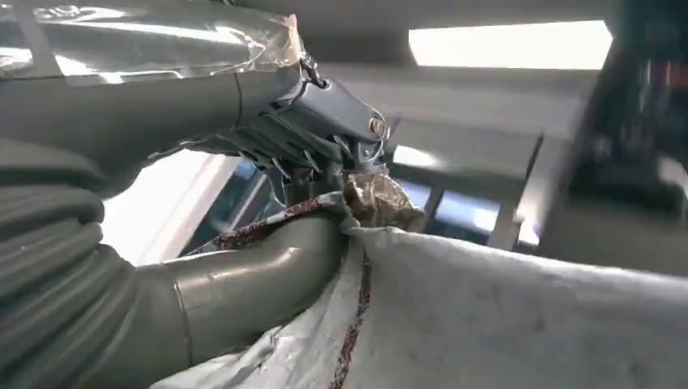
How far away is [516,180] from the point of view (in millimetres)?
1786

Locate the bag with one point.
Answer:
(519, 325)
